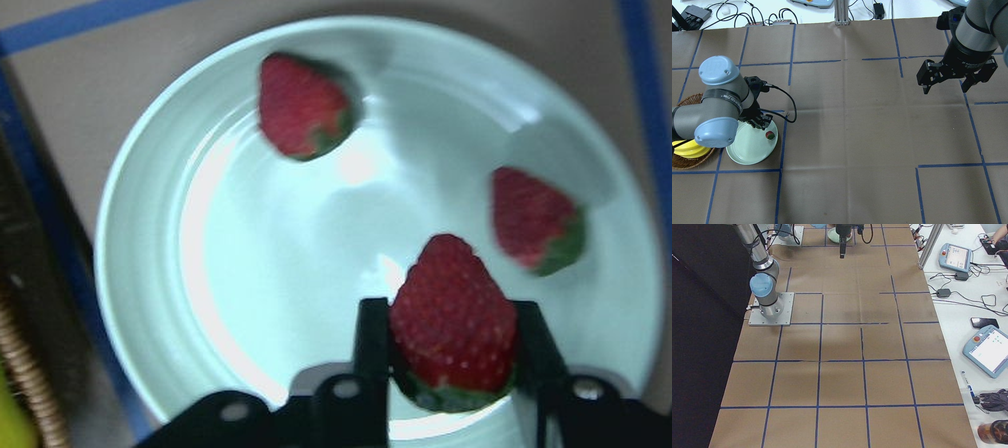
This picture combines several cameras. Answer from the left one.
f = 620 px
Q1. What's the grasp width for the red strawberry near x=456, y=326? Reply in plain English.
A1. My estimate is 28 mm.

Q2. how long is the red strawberry near x=456, y=326
Reply in plain English.
A2. Roughly 44 mm.

